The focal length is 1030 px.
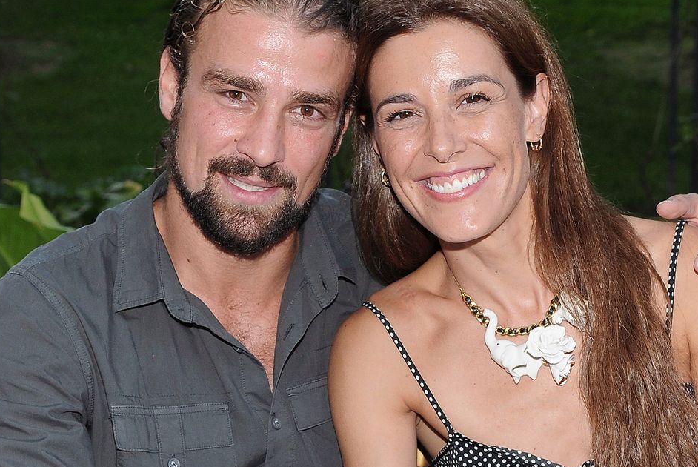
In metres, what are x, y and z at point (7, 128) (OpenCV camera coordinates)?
(-2.28, -0.70, 6.92)

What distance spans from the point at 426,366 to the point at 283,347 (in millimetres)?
287

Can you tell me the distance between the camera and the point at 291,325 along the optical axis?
2.10m

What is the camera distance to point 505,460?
76.6 inches

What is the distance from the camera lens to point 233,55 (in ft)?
6.42

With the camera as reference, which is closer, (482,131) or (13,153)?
(482,131)

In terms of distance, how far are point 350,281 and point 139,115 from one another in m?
5.04

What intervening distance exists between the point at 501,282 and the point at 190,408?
0.65 m

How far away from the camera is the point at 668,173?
15.8ft

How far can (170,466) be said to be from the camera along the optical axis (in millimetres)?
1923

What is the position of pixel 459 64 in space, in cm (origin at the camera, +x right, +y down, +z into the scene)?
(20, -30, 185)

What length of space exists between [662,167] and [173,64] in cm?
473

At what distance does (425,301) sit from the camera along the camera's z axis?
2135 millimetres

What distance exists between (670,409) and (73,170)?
17.2 feet

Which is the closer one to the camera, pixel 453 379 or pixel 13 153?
pixel 453 379

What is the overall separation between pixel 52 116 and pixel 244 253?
5.39 meters

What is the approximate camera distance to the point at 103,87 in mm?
7229

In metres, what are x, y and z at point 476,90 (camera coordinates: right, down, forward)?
(0.23, -0.26, 1.85)

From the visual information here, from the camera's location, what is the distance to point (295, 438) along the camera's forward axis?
2017 mm

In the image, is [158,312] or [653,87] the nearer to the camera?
[158,312]

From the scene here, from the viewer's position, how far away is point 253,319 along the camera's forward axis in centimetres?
215
